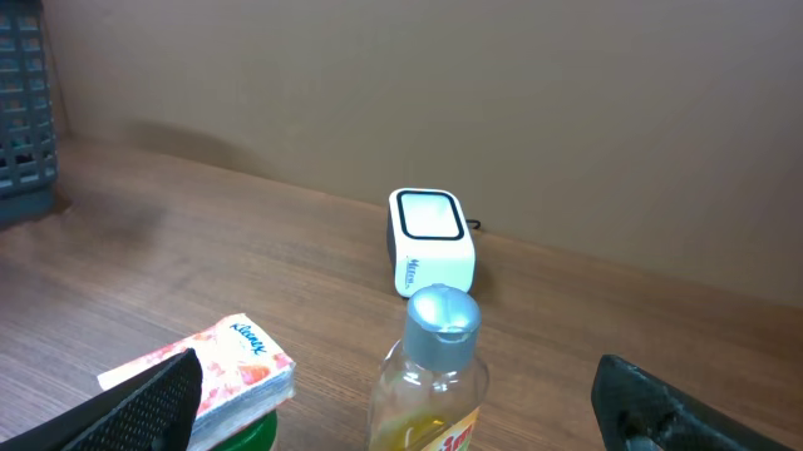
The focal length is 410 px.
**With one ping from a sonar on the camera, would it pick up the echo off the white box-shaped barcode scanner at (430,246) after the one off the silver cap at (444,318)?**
Yes

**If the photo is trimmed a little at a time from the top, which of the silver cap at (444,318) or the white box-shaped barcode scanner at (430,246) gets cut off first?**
The white box-shaped barcode scanner

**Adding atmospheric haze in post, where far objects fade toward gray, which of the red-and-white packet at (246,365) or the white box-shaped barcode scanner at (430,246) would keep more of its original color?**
The red-and-white packet

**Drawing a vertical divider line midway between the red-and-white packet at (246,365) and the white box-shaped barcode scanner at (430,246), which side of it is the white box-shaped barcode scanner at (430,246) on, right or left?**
Right

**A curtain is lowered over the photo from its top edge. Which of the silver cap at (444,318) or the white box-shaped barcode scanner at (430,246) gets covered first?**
The white box-shaped barcode scanner

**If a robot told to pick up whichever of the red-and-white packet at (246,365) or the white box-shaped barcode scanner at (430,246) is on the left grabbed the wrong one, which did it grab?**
The white box-shaped barcode scanner

